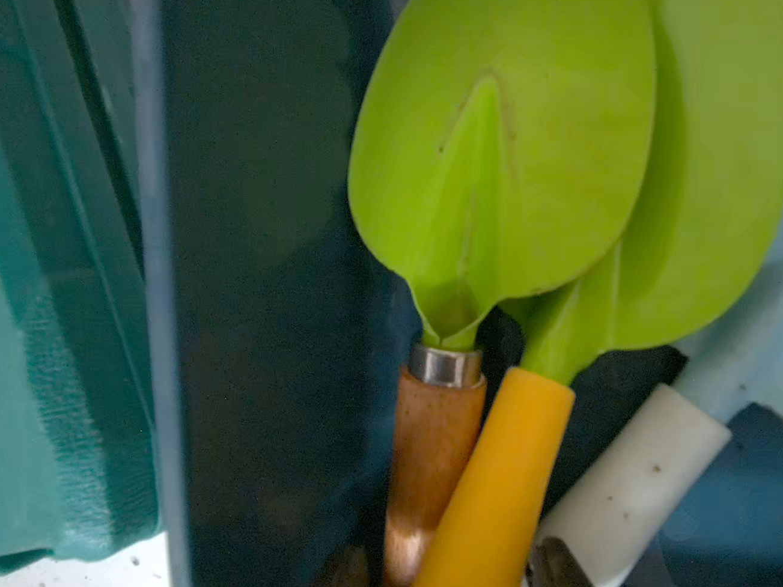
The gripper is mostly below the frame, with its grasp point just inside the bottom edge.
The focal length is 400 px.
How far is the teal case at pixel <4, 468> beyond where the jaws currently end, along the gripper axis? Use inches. The teal case at pixel <4, 468> is 0.6 in ahead.
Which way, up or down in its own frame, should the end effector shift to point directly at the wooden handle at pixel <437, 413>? In the tool frame, the vertical direction toward the wooden handle at pixel <437, 413> is up.
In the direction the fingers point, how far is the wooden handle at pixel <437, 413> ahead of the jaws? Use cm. Around 1.5 cm to go.
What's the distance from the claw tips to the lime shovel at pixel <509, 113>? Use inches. 3.8 in.
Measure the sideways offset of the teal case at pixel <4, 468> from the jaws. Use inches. For the teal case at pixel <4, 468>: 4.4 in left.
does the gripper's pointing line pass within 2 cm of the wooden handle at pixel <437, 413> no
